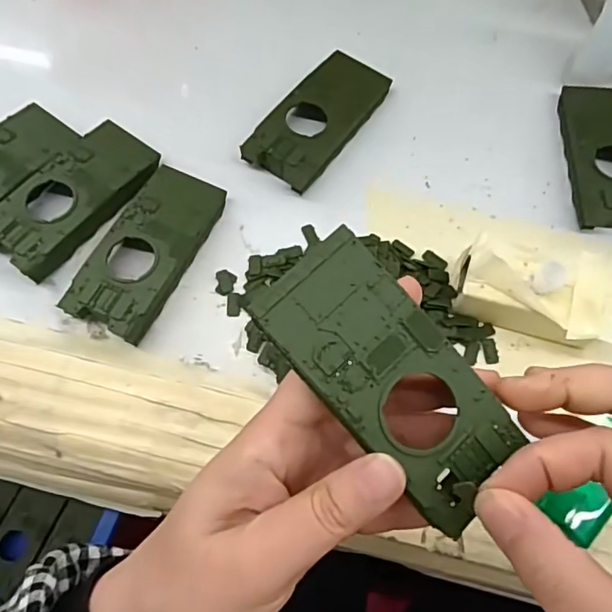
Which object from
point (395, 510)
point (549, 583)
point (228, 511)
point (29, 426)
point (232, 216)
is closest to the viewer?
point (549, 583)

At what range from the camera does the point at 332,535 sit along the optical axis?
17.5 centimetres

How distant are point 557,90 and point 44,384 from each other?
367mm

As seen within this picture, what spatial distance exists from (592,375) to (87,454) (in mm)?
233

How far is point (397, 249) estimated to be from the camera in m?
0.32

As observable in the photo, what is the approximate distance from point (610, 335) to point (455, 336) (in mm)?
77

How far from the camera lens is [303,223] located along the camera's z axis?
32.8 centimetres

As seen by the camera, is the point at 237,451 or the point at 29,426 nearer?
the point at 237,451

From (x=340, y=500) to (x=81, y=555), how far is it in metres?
0.14

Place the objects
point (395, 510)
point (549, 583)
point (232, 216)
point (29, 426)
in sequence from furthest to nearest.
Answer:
point (232, 216)
point (29, 426)
point (395, 510)
point (549, 583)

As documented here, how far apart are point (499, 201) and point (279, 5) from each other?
25.0 centimetres

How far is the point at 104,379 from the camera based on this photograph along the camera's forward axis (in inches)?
11.39

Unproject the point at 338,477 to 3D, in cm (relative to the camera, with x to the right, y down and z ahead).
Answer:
(1.1, 5.7, 18.2)

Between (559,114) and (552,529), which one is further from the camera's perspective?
(559,114)

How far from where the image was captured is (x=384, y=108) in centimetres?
35.7

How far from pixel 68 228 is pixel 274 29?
25.3 centimetres

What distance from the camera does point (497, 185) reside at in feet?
1.11

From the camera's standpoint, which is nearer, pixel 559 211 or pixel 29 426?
pixel 29 426

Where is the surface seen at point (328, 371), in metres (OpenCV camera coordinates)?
(0.007, 0.021, 0.178)

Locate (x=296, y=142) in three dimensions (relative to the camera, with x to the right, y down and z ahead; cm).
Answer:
(-0.6, -9.9, 32.8)

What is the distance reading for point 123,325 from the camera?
28.6 cm

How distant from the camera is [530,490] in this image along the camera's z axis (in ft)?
0.56

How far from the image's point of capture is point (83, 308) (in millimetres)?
290
